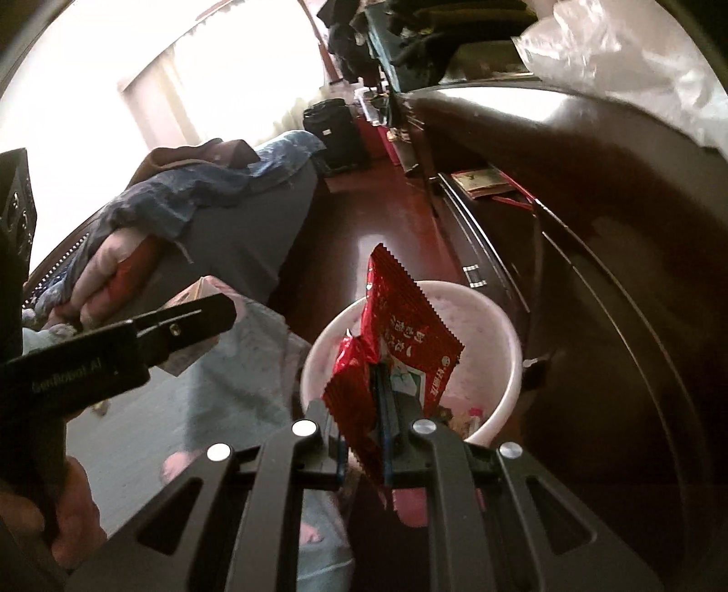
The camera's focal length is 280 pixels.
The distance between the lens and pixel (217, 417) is 22 cm.
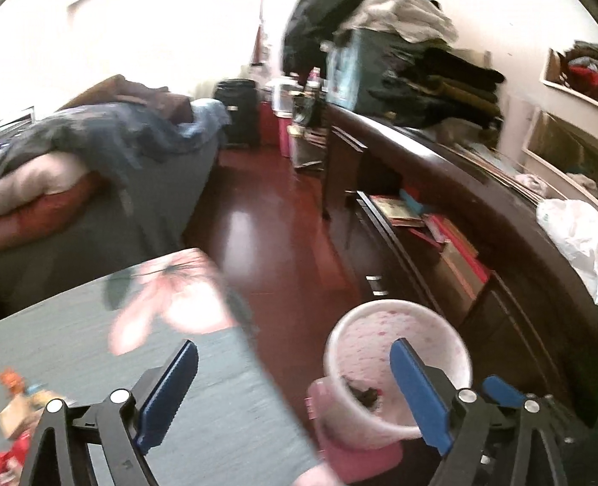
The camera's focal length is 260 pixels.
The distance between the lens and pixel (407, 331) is 42 cm.
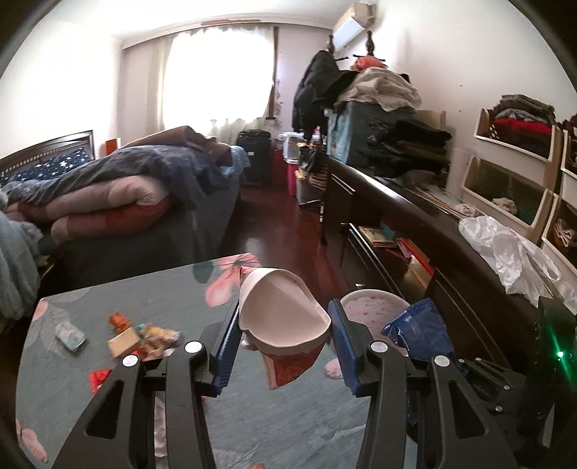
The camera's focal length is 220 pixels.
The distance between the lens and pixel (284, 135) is 232 cm.
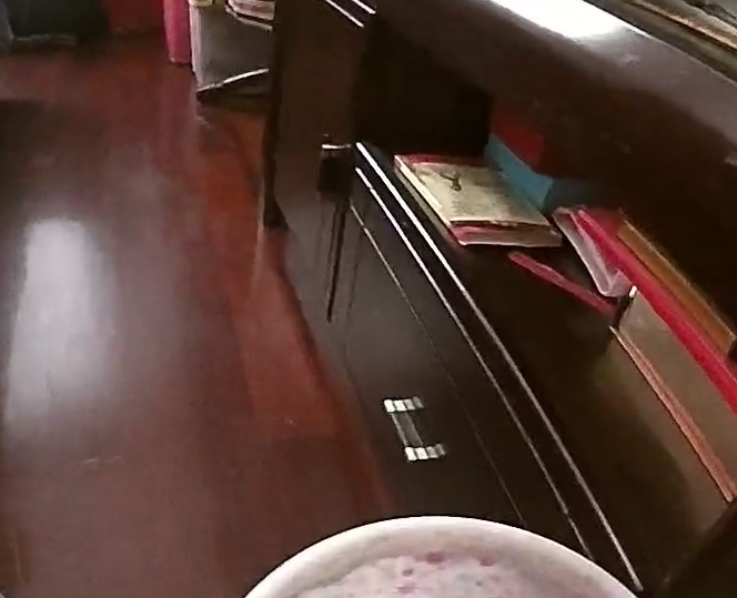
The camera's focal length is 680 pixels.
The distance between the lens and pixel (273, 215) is 133 cm.
